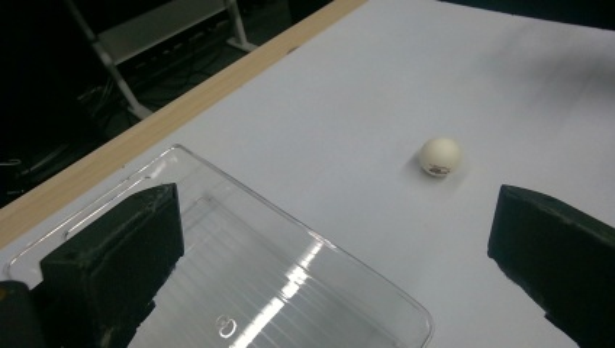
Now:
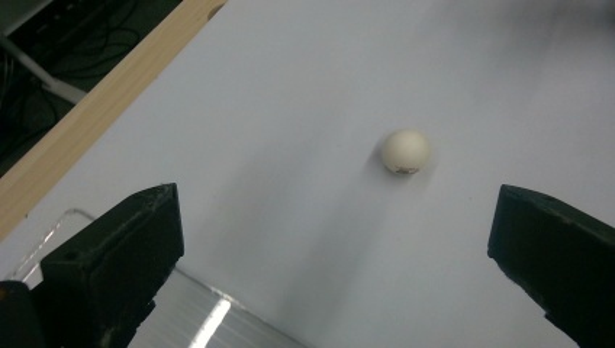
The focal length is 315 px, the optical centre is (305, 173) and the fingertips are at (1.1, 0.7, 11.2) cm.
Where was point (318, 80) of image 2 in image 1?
[372, 102]
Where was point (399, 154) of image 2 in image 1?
[433, 154]
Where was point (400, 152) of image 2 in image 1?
[434, 152]
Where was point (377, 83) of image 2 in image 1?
[422, 109]
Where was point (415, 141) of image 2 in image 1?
[449, 145]
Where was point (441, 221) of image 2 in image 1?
[466, 216]
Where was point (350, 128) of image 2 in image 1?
[394, 138]
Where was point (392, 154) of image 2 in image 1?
[427, 154]
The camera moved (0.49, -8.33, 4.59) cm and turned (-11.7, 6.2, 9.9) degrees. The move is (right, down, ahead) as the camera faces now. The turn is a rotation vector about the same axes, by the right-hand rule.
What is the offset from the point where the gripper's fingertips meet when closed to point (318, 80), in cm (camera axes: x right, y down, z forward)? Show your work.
Same point in image 1: (372, 102)
Lens distortion: small
With the camera's turn undone = (372, 102) rotated by (11.7, -6.2, -9.9) degrees = (321, 24)
Disparity in y = 24 − 80 = -56 px
Pixels from centre = 24 − 173 = -149 px
Depth = (focal length × move down − pixels from centre × move ahead) / disparity = (315 × (-8.33) − (-149) × 4.59) / (-56) = (-2623.95 − (-683.91)) / (-56) = -1940.04 / (-56) = 34.6 cm
Right of the camera = (x − centre x) × depth / focal length = (318 − 305) × 34.6 / 315 = 1.4 cm
Down from the camera = (y − centre y) × depth / focal length = (80 − 173) × 34.6 / 315 = -10.2 cm
From the fingertips = (right, down, depth) − fingertips = (1.4, -10.2, 34.6) − (1.1, 0.7, 11.2) = (0.3, -10.9, 23.4) cm
Between the fingers? no
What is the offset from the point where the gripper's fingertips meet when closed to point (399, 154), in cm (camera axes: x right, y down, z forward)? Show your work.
Same point in image 1: (433, 154)
Lens distortion: small
With the camera's turn undone = (433, 154) rotated by (11.7, -6.2, -9.9) degrees = (388, 71)
Disparity in y = 71 − 154 = -83 px
Pixels from centre = 71 − 173 = -102 px
Depth = (focal length × move down − pixels from centre × move ahead) / disparity = (315 × (-8.33) − (-102) × 4.59) / (-83) = (-2623.95 − (-468.18)) / (-83) = -2155.77 / (-83) = 26.0 cm
Right of the camera = (x − centre x) × depth / focal length = (399 − 305) × 26.0 / 315 = 7.8 cm
Down from the camera = (y − centre y) × depth / focal length = (154 − 173) × 26.0 / 315 = -1.6 cm
From the fingertips = (right, down, depth) − fingertips = (7.8, -1.6, 26.0) − (1.1, 0.7, 11.2) = (6.7, -2.3, 14.8) cm
Between the fingers? no
